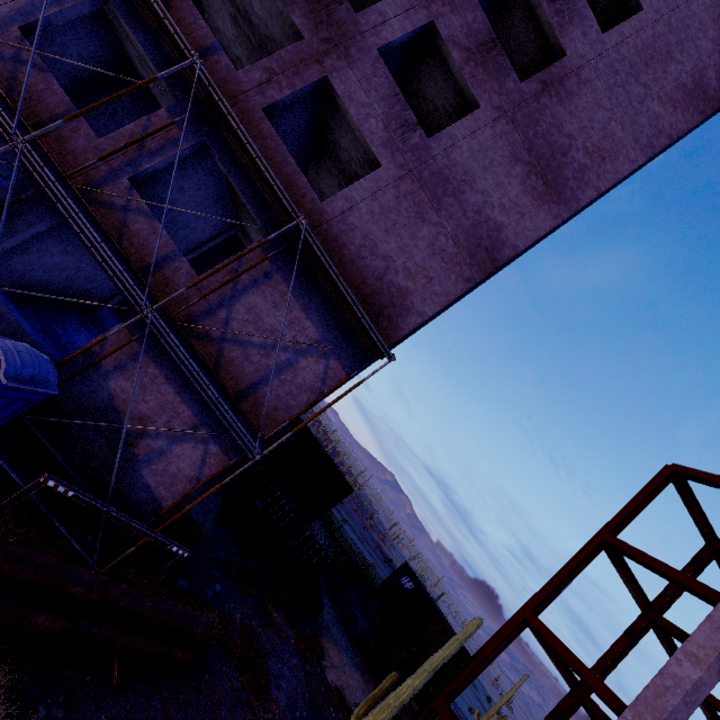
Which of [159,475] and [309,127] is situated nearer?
[159,475]

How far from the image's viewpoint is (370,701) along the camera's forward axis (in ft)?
34.1

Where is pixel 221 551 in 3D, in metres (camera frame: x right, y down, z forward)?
(-5.32, 7.34, 13.78)

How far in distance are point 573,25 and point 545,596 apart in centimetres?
1965

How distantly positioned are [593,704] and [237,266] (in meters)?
18.6

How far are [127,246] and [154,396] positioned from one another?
3.87 metres

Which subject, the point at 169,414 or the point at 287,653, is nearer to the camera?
the point at 169,414

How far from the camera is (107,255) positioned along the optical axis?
25.0ft

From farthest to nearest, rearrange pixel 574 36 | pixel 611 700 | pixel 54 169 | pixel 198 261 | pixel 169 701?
pixel 198 261
pixel 574 36
pixel 611 700
pixel 54 169
pixel 169 701

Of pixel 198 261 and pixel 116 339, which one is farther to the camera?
pixel 198 261

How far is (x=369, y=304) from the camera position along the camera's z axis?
10.7 m

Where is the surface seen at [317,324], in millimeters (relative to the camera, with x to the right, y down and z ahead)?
(-1211, -1017, 10336)

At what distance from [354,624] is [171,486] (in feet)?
56.4

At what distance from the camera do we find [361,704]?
10.4 metres

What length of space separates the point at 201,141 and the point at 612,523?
60.4 ft

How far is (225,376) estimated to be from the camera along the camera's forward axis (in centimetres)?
976

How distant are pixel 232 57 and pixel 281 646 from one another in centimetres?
2462

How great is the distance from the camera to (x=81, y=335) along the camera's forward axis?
1382cm

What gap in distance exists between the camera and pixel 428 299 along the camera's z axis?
36.6 feet

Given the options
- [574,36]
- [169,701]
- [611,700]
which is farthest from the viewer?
[574,36]

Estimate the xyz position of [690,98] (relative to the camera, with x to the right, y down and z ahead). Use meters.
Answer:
(12.46, -9.87, 13.59)

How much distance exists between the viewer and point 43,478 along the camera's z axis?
19.1 ft

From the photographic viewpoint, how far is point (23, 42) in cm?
857
